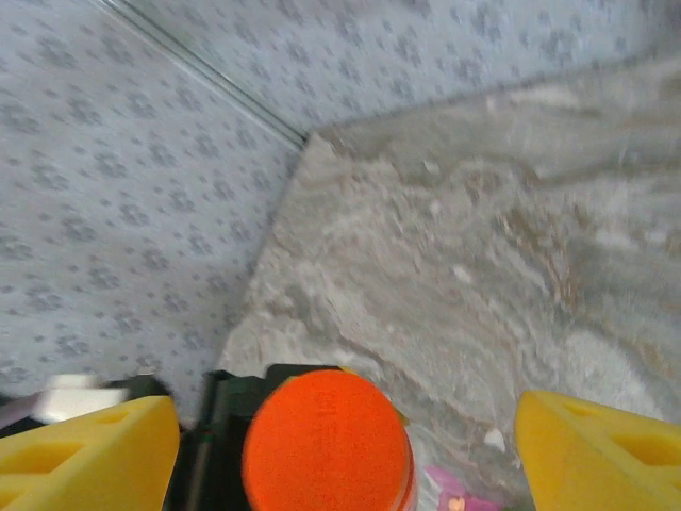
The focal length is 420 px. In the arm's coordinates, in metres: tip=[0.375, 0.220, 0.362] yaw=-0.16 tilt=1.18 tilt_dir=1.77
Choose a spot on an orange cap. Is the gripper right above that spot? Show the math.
Orange cap: at (327, 444)
Spot straight below the gripper: (653, 497)
Gap right in the picture ≈ -0.029 m
Gap up in the picture ≈ 0.000 m
Picture right, in the arm's axes = (cos(yaw), sin(yaw)) = (cos(-0.16), sin(-0.16)) = (0.987, -0.159)
Picture up, in the arm's axes = (-sin(yaw), cos(yaw)) = (0.159, 0.987)
Move = gap right × picture right + gap up × picture up = -0.029 × (0.987, -0.159) + 0.000 × (0.159, 0.987) = (-0.029, 0.005) m
Target = tip + move = (0.375, 0.220) + (-0.029, 0.005) = (0.346, 0.225) m
Length of the move = √((-0.029)² + 0.005²) = 0.029 m
Lined up (within 0.02 m)? 0.029 ≥ 0.02, so no
